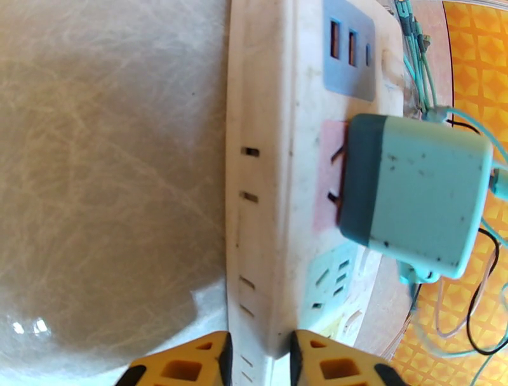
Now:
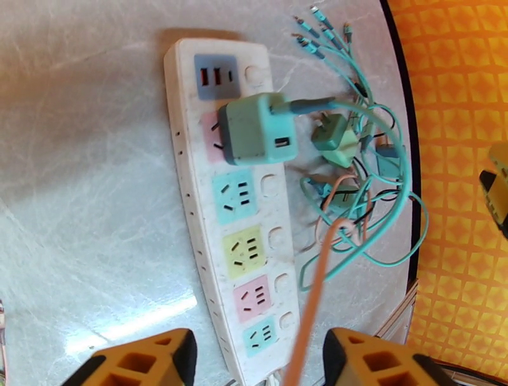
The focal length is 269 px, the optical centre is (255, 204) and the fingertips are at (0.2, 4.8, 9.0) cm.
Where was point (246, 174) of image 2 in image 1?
[352, 246]
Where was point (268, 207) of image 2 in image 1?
[358, 289]
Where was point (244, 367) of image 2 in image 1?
out of view
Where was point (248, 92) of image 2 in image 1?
[384, 94]
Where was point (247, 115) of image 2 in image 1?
[447, 173]
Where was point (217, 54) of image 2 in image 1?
[354, 6]
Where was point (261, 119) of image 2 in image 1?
[478, 195]
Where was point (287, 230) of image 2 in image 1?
[364, 310]
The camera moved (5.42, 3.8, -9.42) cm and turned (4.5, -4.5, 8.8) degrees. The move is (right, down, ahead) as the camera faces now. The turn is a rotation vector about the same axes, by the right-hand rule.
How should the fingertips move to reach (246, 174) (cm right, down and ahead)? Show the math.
Same point in image 1: (352, 246)
Lens distortion: small
With the camera's turn undone = (352, 246) rotated by (-4.5, 4.5, -8.8) degrees = (385, 252)
Parallax in x = 385 − 246 = 139 px
Pixels from centre = 385 − 255 = 130 px
Depth = (focal length × move right − pixels from centre × move ahead) / parallax = (269 × 5.42 − 130 × (-9.42)) / 139 = (1457.98 − (-1224.6)) / 139 = 2682.58 / 139 = 19.3 cm
Right of the camera = (x − centre x) × depth / focal length = (246 − 255) × 19.3 / 269 = -0.6 cm
Down from the camera = (y − centre y) × depth / focal length = (174 − 204) × 19.3 / 269 = -2.2 cm
From the fingertips = (right, down, depth) − fingertips = (-0.6, -2.2, 19.3) − (0.2, 4.8, 9.0) = (-0.8, -7.0, 10.3) cm
Between the fingers? no
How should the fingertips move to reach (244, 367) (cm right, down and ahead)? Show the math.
Same point in image 1: out of view, so can't triangulate
Depth by eye ≈ 20.7 cm
Right of the camera ≈ -1.0 cm
Down from the camera ≈ 14.6 cm
From the fingertips = (right, down, depth) − fingertips = (-1.0, 14.6, 20.7) − (0.2, 4.8, 9.0) = (-1.2, 9.8, 11.7) cm
Between the fingers? no
